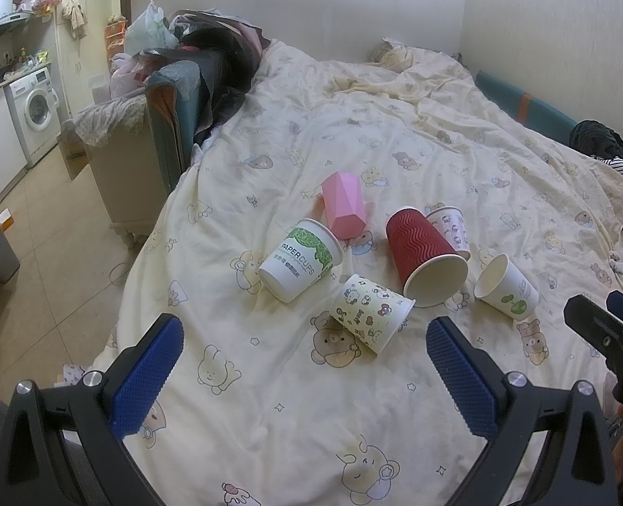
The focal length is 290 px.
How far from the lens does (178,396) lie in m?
0.212

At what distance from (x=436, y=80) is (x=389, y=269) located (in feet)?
3.985

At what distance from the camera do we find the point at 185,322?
0.849 feet

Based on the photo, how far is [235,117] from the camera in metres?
0.668

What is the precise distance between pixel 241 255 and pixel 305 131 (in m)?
0.410

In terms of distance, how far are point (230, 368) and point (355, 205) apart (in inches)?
10.90

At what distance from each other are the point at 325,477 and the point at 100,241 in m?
1.297

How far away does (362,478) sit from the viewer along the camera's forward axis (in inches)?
7.35

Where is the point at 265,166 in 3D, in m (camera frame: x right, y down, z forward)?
(-0.080, -0.149, 0.479)

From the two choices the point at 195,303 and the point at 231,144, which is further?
the point at 231,144

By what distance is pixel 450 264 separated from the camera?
30.9cm

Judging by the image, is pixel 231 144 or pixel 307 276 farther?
pixel 231 144

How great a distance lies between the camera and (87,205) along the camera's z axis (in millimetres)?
1198

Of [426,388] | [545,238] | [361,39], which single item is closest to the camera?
[426,388]

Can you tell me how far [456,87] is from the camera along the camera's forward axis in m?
1.043

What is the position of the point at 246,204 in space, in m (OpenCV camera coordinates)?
(-0.095, -0.070, 0.409)

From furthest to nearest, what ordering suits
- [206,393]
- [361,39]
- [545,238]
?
1. [361,39]
2. [545,238]
3. [206,393]

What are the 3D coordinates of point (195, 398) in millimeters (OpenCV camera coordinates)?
(-100, 130, 216)

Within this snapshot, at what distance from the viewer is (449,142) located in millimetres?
733

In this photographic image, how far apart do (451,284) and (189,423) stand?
326mm

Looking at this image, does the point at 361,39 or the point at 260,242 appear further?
the point at 361,39

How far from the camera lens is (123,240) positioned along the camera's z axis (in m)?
0.986

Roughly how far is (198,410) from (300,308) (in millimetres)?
163
